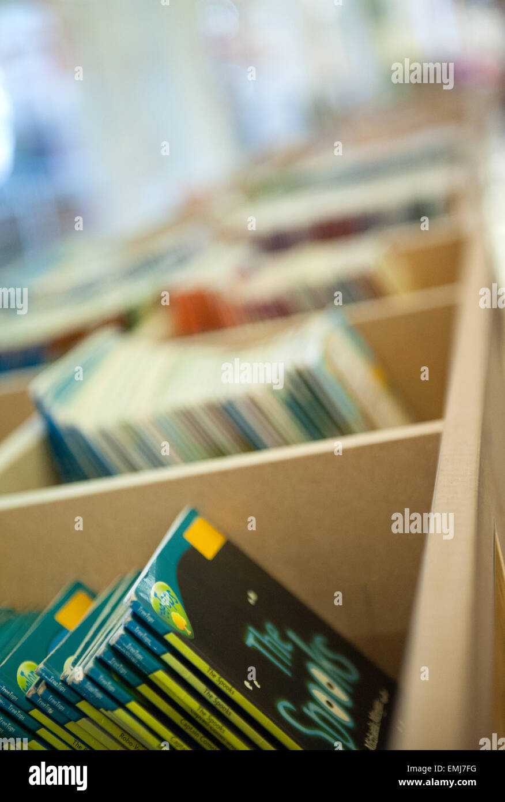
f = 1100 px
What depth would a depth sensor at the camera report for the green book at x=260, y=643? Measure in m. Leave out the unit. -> 0.631
